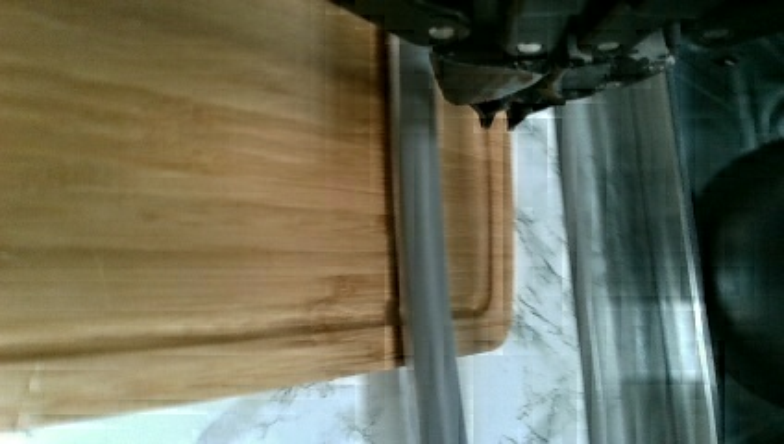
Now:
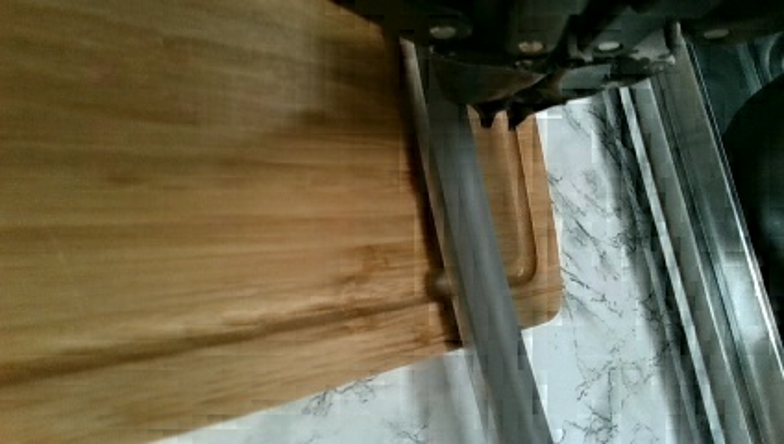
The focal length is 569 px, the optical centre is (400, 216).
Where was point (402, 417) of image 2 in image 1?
[354, 413]
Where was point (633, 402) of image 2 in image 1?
[573, 428]
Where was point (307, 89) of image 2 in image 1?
[306, 145]
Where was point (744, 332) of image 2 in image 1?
[683, 374]
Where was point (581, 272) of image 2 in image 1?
[542, 307]
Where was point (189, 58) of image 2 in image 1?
[213, 120]
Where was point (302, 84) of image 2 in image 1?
[302, 141]
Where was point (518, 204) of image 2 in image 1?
[482, 247]
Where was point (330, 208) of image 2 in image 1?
[311, 243]
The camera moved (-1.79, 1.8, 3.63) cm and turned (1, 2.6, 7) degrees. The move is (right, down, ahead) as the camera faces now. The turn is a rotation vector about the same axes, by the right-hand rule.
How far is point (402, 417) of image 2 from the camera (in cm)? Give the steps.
Match in image 1: (354, 413)
Lens distortion: small
Corrected for the turn = (354, 413) rotated by (-1, -2.6, -7) degrees = (353, 431)
Shift in x = 353 - 402 = -49 px
Pixels from centre = 353 - 400 = -47 px
Depth = (focal length * move right - pixels from centre * move ahead) / shift = (569 * (-1.79) - (-47) * 3.63) / (-49) = (-1018.51 - (-170.61)) / (-49) = -847.9 / (-49) = 17.3 cm
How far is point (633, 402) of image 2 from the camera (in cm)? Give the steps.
Match in image 1: (573, 428)
Lens distortion: small
Corrected for the turn = (573, 428) rotated by (-1, -2.6, -7) degrees = (571, 415)
Shift in x = 571 - 633 = -62 px
Pixels from centre = 571 - 400 = 171 px
Depth = (focal length * move right - pixels from centre * move ahead) / shift = (569 * (-1.79) - 171 * 3.63) / (-62) = (-1018.51 - 620.73) / (-62) = -1639.24 / (-62) = 26.4 cm
